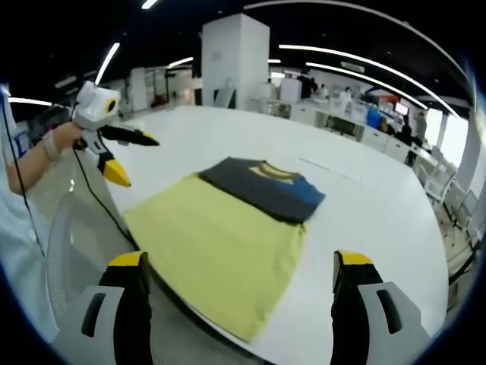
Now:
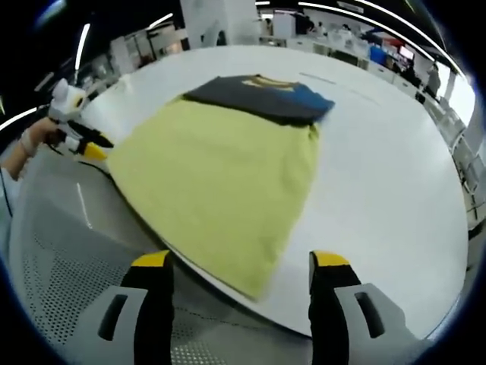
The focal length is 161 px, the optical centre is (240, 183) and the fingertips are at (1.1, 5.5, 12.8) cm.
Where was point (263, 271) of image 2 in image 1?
[255, 325]
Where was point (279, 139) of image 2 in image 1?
[274, 234]
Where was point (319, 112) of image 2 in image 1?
[310, 210]
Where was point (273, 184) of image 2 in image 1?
[267, 271]
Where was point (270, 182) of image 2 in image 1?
[265, 270]
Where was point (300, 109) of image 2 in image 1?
[295, 205]
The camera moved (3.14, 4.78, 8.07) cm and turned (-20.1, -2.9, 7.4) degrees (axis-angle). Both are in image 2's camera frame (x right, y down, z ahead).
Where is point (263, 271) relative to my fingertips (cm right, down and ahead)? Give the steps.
Same point in image 1: (255, 325)
Lens distortion: too large to triangulate
Depth by eye: about 13.0 cm
Right of the camera: about 2.1 cm
Down from the camera: about 8.0 cm
Offset = (right, down, depth) - fingertips = (2.1, 8.0, 13.0) - (1.1, 5.5, 12.8) = (1.0, 2.5, 0.2) cm
Between the fingers? no
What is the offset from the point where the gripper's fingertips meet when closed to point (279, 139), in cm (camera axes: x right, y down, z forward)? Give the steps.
Same point in image 1: (274, 234)
Lens distortion: too large to triangulate
Depth by eye: about 22.6 cm
Right of the camera: about 5.8 cm
Down from the camera: about -6.4 cm
Offset = (right, down, depth) - fingertips = (5.8, -6.4, 22.6) - (1.1, 5.5, 12.8) = (4.7, -11.9, 9.8) cm
Between the fingers? no
